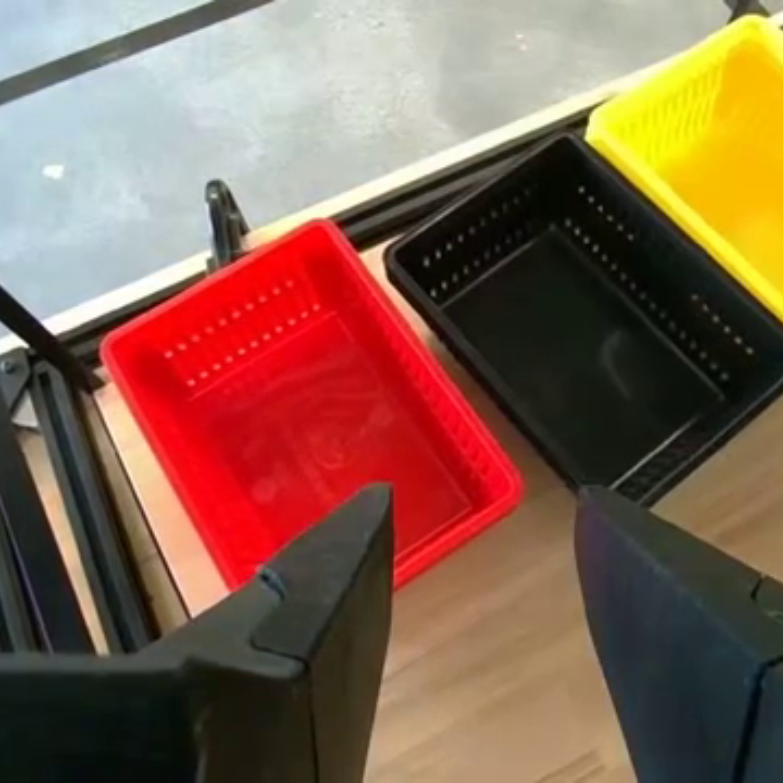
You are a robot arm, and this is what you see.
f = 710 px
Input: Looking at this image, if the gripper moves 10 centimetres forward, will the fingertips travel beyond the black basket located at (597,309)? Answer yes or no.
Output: No
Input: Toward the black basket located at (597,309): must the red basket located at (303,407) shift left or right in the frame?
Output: Right
